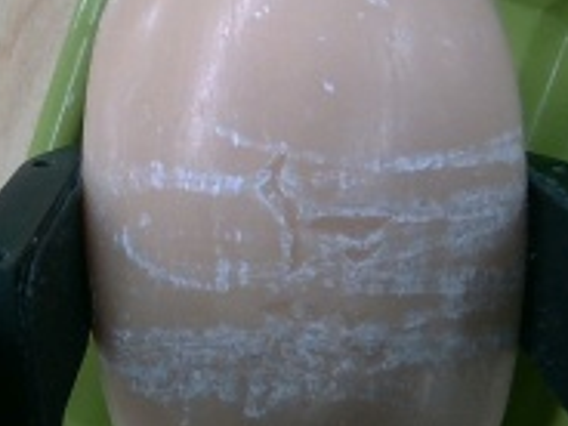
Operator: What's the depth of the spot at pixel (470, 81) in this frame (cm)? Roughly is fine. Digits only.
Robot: 7
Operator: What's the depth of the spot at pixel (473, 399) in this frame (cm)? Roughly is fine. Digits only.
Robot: 8
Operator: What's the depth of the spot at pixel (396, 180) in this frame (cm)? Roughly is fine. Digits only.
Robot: 7
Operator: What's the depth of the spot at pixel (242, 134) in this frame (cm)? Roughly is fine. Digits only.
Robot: 7
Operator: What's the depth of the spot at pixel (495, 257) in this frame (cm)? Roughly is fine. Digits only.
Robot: 7
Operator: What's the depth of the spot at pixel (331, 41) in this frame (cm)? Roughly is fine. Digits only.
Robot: 7
